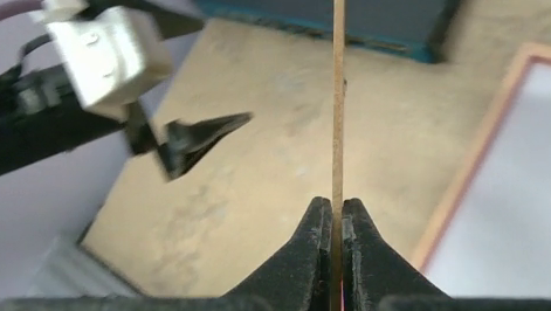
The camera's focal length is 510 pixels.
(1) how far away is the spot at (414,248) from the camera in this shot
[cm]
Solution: 55.6 centimeters
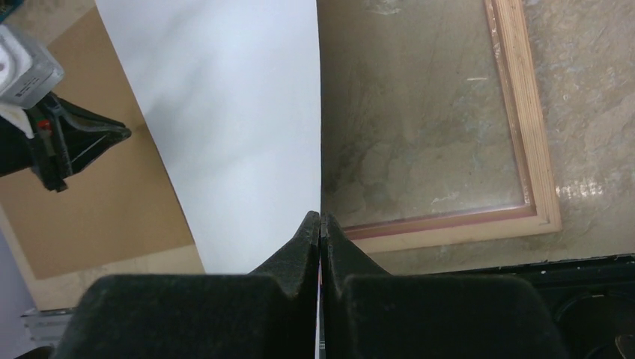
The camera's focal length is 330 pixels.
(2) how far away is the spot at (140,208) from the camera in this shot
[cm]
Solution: 43.3 centimeters
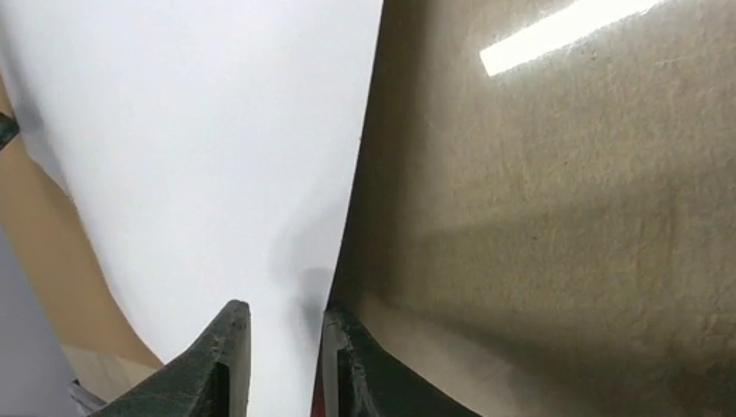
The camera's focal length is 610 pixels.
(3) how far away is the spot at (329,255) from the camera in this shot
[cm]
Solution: 15.3 centimeters
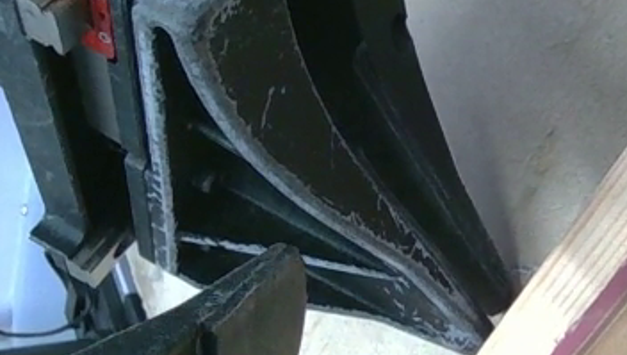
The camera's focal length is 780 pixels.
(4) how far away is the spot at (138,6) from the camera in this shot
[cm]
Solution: 11.7 centimeters
